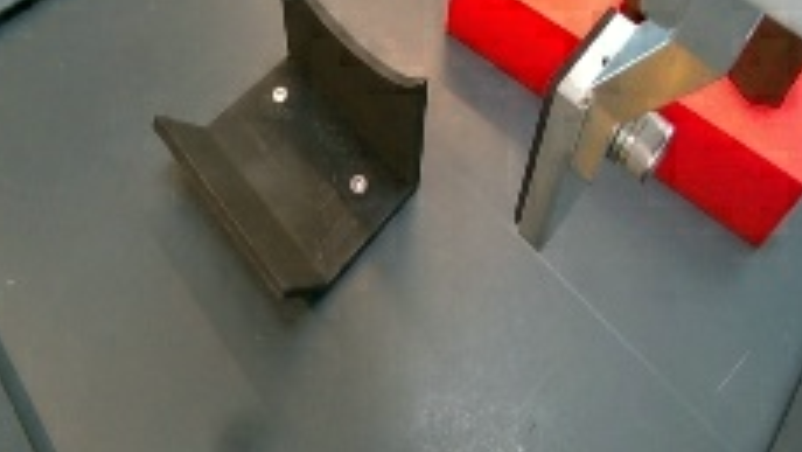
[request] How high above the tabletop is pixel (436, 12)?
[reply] 0.0 inches
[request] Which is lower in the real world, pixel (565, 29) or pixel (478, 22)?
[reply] pixel (478, 22)
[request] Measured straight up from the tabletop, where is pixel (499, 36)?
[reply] 0.8 inches
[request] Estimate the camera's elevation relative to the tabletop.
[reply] 11.2 inches
